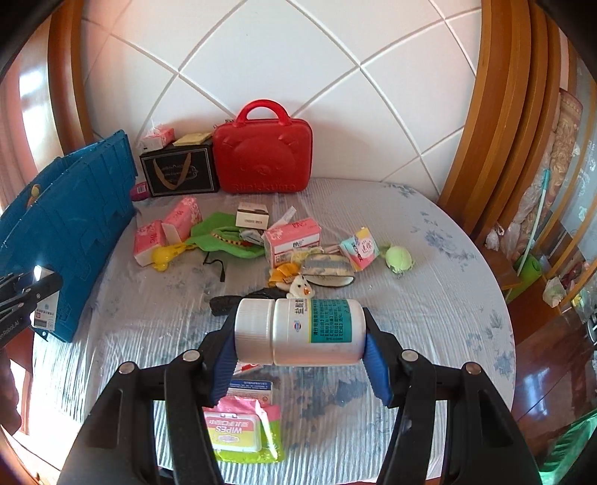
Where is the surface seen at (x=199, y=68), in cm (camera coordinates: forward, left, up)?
(51.3, 32.3, 60.2)

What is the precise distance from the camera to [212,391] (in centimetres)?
6.3

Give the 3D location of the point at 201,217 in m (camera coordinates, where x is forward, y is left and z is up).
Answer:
(0.610, 0.278, 0.100)

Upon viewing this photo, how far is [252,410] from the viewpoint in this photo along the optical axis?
11.10 inches

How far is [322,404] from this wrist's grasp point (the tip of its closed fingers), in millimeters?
294

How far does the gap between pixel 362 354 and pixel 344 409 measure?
31.2 cm

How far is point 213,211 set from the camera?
2.184 ft

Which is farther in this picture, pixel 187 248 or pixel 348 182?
pixel 348 182

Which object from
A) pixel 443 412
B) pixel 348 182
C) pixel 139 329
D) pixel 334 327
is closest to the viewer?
pixel 334 327

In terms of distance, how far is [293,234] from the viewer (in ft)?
1.561

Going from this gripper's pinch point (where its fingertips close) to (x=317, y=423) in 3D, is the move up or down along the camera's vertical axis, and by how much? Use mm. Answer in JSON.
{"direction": "down", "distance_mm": 243}

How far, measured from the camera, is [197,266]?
0.515 m

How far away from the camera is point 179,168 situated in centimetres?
65.2

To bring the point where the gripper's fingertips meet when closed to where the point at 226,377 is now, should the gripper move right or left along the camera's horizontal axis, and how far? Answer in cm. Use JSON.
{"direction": "left", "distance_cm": 3.0}

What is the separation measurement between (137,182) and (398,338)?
38.74 inches

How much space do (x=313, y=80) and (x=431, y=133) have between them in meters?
0.488

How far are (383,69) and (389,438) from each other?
96.4 centimetres

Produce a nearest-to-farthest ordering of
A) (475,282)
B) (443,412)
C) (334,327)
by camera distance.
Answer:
(334,327)
(443,412)
(475,282)

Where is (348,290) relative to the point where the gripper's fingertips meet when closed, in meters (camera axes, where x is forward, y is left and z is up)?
(0.359, -0.108, -0.048)

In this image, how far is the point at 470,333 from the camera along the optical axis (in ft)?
1.313

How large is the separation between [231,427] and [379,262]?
1.578ft

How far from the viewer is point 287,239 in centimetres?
46.8

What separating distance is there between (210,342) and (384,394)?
0.070m

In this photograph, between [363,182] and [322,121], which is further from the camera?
[363,182]

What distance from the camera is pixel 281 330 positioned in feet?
0.305

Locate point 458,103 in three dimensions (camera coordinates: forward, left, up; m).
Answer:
(0.578, -0.619, 0.576)

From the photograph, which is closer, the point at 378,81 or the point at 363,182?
the point at 378,81
